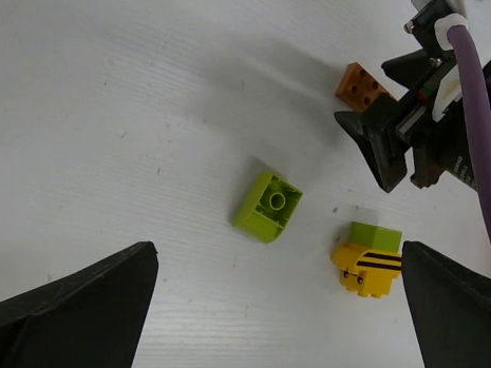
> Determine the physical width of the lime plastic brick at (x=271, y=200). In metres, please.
0.035
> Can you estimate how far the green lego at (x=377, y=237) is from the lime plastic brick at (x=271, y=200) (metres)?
0.099
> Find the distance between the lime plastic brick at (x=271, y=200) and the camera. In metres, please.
0.314
